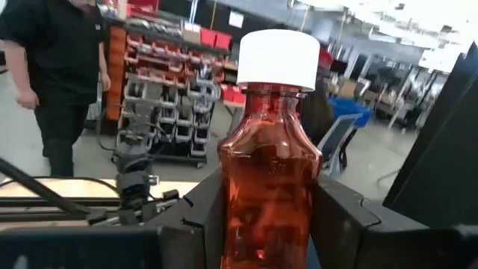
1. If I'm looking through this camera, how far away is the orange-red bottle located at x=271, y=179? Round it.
About 8cm.
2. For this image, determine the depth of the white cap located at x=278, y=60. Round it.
About 8cm.
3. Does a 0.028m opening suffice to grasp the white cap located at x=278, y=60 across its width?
Yes.
